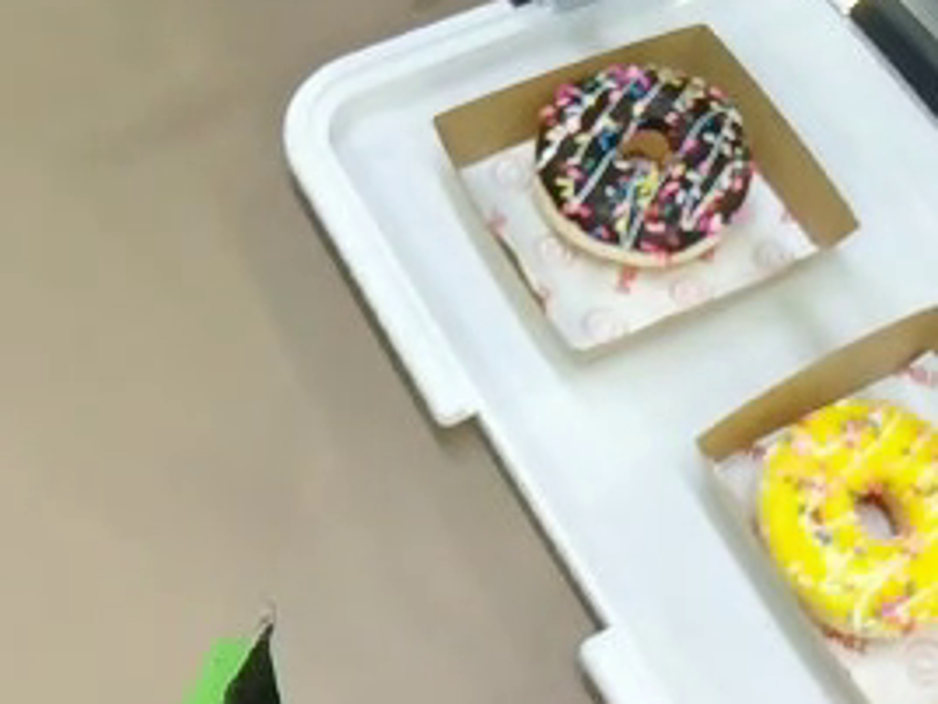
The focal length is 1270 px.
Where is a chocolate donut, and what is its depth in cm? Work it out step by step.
Position in the image: (645, 148)
Edges: (537, 164), (750, 164)
Apparent span = 750 - 537 = 213 px
True span ~ 9.0 cm
Depth = focal length * true span / apparent span = 1270 * 9.0 / 213 = 53.7 cm
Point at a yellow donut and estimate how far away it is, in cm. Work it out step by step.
Position in the image: (876, 576)
Edges: (823, 412), (927, 618)
Apparent span = sqrt((927 - 823)**2 + (618 - 412)**2) = 231 px
True span ~ 8.8 cm
Depth = focal length * true span / apparent span = 1270 * 8.8 / 231 = 48.4 cm
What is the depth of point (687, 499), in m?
0.485
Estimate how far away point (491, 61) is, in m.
0.570
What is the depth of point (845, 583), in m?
0.444
